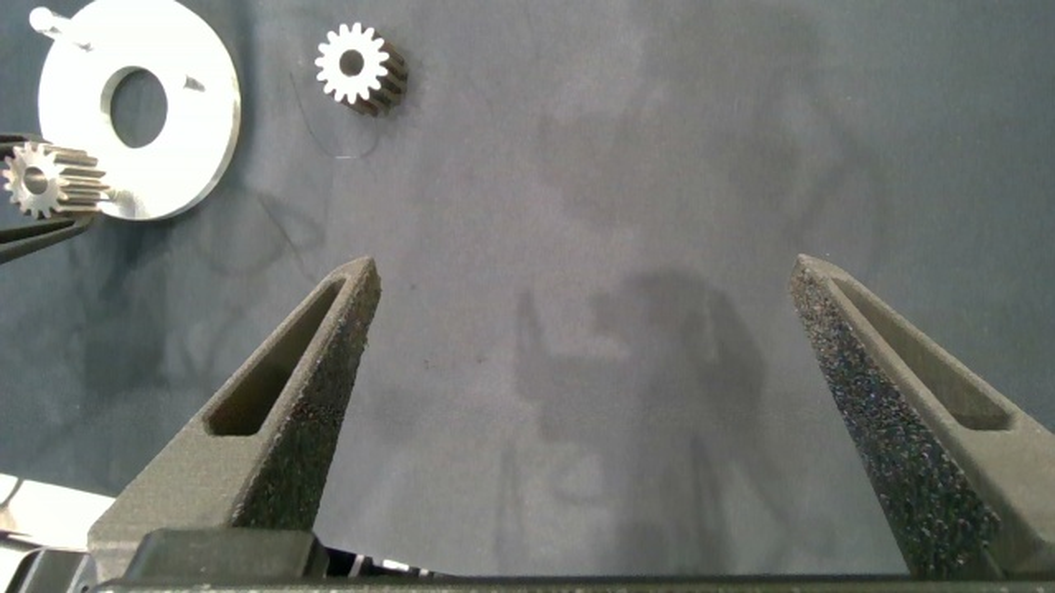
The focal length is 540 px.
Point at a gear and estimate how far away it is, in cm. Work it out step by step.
Pixel: (360, 65)
Edges: (337, 99), (386, 41)
Size in the image = sqrt((386 - 337)**2 + (99 - 41)**2) = 76 px
True size ~ 4.0 cm
Depth = focal length * true size / size in the image = 540 * 4.0 / 76 = 28.4 cm
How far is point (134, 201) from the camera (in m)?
0.325
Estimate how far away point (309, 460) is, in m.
0.088
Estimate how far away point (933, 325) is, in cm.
26.0
